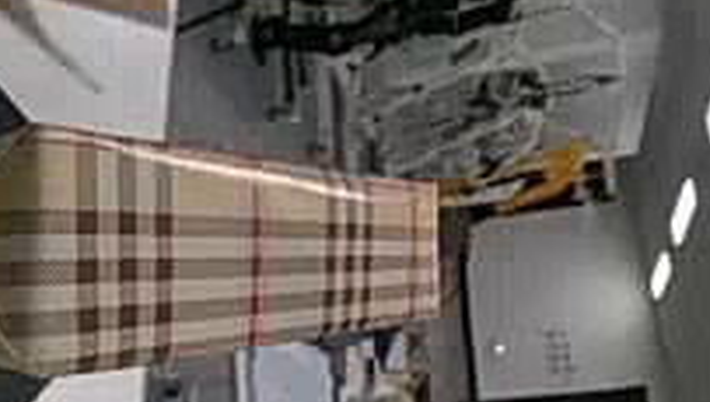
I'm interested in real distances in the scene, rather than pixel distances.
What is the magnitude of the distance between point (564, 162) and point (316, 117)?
291.7cm

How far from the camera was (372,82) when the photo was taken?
5.417 m

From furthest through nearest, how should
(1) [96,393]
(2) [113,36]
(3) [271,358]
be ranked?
1. (3) [271,358]
2. (2) [113,36]
3. (1) [96,393]

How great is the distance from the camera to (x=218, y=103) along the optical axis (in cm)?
316.1

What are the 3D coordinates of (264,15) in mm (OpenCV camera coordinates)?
(-433, -881, 3724)

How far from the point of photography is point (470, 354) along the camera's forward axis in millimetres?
10767

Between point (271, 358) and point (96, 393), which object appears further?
point (271, 358)

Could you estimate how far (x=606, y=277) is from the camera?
412.84 inches

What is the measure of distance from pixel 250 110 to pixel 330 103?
110.6 centimetres

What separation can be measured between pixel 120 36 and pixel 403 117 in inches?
192.55

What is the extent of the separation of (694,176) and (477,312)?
4.443m

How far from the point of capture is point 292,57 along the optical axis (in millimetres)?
3850

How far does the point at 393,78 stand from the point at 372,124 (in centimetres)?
34.9

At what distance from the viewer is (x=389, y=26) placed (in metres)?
3.419

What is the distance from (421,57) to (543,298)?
6.249 m

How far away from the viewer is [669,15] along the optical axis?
717.1cm

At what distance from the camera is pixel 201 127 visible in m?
2.975

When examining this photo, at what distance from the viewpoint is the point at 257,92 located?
11.754ft

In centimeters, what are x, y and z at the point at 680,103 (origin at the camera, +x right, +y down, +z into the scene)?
(313.9, -93.8, 733.0)

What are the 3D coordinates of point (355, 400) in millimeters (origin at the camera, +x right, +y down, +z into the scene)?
(0, 405, 1515)

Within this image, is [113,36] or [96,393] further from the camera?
[113,36]

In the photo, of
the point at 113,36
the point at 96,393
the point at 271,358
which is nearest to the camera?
the point at 96,393
